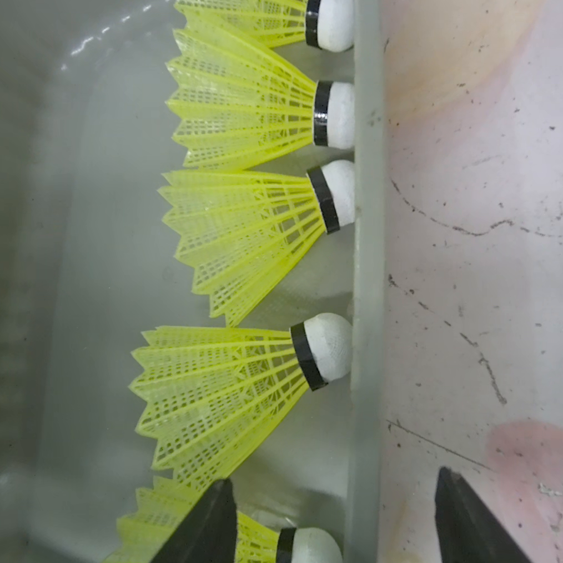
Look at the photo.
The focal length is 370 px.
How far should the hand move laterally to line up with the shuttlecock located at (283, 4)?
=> 2.3 cm left
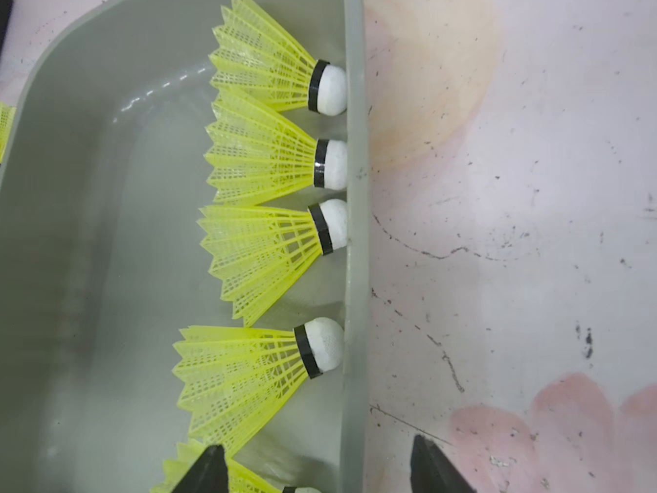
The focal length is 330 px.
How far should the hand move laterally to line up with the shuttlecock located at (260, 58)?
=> 3.4 cm left
